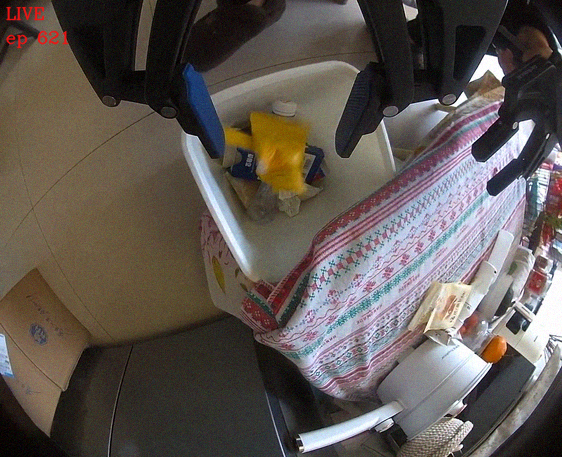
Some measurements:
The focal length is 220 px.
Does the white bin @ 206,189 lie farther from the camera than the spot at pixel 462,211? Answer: No.
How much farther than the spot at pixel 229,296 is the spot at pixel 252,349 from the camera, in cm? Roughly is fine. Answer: 8 cm.
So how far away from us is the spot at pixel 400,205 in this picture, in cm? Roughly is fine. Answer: 20 cm.
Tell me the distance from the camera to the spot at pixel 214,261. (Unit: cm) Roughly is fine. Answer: 32 cm.
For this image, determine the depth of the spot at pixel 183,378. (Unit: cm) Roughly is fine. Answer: 33 cm.
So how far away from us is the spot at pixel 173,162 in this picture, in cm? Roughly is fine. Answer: 42 cm.
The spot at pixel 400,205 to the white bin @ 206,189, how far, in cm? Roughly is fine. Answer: 20 cm.
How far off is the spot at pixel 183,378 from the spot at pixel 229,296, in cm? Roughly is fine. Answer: 28 cm.
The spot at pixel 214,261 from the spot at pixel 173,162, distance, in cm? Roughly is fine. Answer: 24 cm.
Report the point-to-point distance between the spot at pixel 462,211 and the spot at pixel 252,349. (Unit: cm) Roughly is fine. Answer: 46 cm.
